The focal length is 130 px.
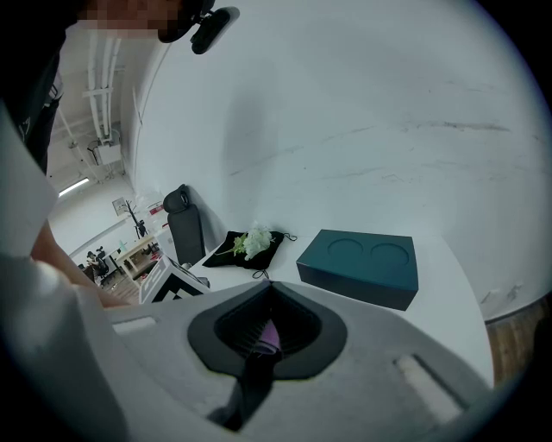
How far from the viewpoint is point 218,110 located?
0.42m

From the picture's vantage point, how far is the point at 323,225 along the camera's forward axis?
43.7cm

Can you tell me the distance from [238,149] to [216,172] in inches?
7.59

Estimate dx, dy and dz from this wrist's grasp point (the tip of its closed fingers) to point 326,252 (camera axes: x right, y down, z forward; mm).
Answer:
(129, 26, 182)

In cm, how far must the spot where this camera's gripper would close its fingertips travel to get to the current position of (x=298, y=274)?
26.7

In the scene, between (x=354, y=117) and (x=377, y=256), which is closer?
(x=377, y=256)

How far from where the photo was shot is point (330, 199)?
385 mm

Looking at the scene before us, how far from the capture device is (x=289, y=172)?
1.355 feet

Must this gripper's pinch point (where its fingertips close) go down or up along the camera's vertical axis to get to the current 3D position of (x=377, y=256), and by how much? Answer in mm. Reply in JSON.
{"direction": "down", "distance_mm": 25}

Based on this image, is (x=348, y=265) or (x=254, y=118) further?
(x=254, y=118)

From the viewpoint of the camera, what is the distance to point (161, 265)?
127 mm

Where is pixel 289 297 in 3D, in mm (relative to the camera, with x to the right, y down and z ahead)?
(10, 52, 79)

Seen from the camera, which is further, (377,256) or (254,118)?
(254,118)

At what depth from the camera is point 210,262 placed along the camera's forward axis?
1.671ft

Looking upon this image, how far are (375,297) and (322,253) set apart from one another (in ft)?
0.48

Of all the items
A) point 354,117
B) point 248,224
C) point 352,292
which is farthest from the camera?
point 248,224

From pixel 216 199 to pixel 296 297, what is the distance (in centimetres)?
71.5

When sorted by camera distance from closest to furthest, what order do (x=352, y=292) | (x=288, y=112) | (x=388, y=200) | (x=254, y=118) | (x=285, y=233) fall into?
(x=352, y=292) < (x=388, y=200) < (x=288, y=112) < (x=254, y=118) < (x=285, y=233)

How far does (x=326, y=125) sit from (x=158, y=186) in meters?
1.76

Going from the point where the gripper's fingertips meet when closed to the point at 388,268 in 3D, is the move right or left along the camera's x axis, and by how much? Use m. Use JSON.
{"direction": "right", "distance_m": 0.216}

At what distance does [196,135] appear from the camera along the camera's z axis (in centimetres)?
54.7

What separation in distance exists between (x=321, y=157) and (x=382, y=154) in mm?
166

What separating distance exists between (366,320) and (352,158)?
37.0 centimetres

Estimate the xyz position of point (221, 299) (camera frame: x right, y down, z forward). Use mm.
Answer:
(-34, 52, 72)

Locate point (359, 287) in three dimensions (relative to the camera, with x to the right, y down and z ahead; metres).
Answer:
(0.158, 0.127, 0.201)

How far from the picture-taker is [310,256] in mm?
293

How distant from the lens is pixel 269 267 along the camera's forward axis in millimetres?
405
